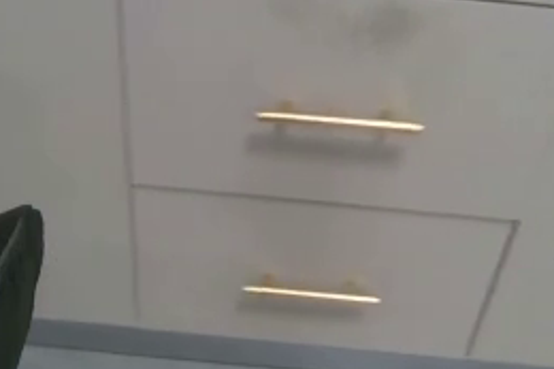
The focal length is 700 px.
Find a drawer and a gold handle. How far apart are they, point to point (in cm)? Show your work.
Drawer: pixel (416, 261), depth ≈ 80.6 cm
Gold handle: pixel (265, 289), depth ≈ 83.9 cm
Gap across the image ≈ 17.8 cm
Depth gap = 83.9 - 80.6 = 3.3 cm
Distance = √(gap across the image² + depth gap²) = √(17.8² + 3.3²) = 18.1 cm
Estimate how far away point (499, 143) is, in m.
0.697
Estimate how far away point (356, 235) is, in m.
0.786
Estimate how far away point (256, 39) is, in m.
0.636
